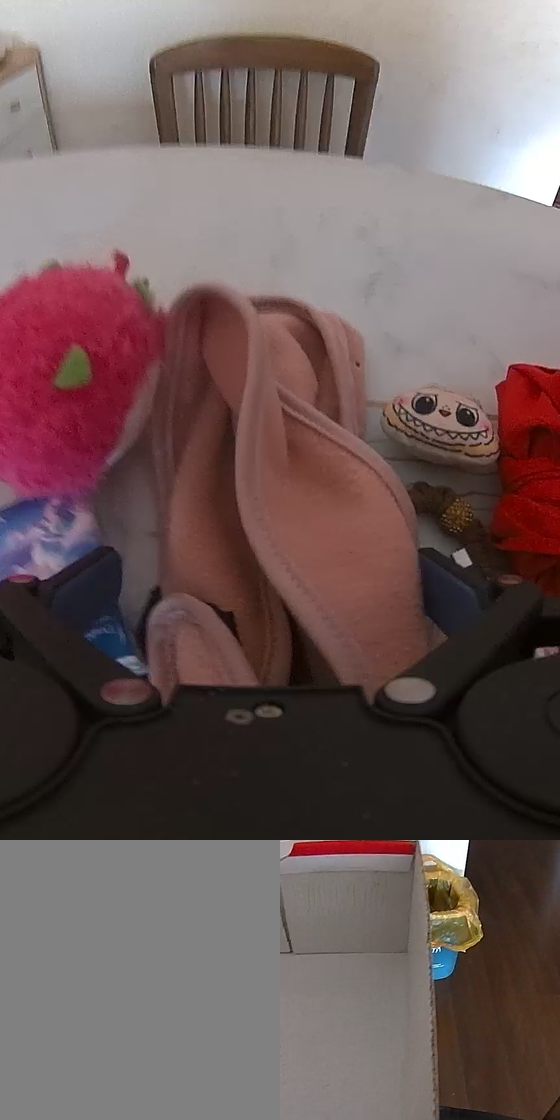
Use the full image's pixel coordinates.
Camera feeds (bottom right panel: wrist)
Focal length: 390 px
Quick sanity check: the yellow-lined bin near [453, 910] more than 300 centimeters out from the camera?
No.
Pixel [459, 918] or pixel [555, 972], farther from camera?
It's pixel [555, 972].
How much distance lies between the yellow-lined bin near [453, 910] and pixel [445, 940], point to point in centimetres? No need to be exact.
I get 9 centimeters.
